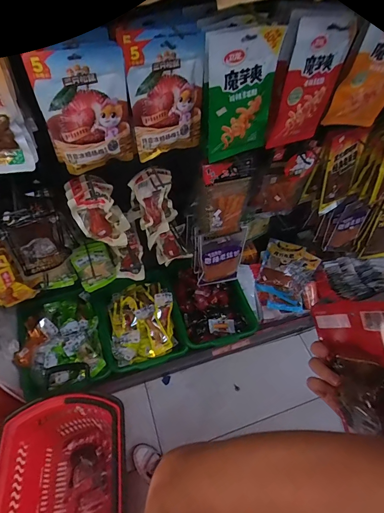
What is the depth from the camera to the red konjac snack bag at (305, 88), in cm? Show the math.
Opposite edges: (331, 11), (277, 147)
True size parallel to the image plane ≈ 31.5 cm
Apparent size = sqrt((331 - 277)^2 + (147 - 11)^2) = 146 px
Focal length ≈ 310 px
Distance = focal length * true size / apparent size = 310 * 31.5 / 146 = 66.9 cm
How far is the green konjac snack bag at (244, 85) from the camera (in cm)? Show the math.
Opposite edges: (246, 27), (240, 153)
True size parallel to the image plane ≈ 25.3 cm
Apparent size = sqrt((246 - 240)^2 + (153 - 27)^2) = 126 px
Distance = focal length * true size / apparent size = 310 * 25.3 / 126 = 62.2 cm
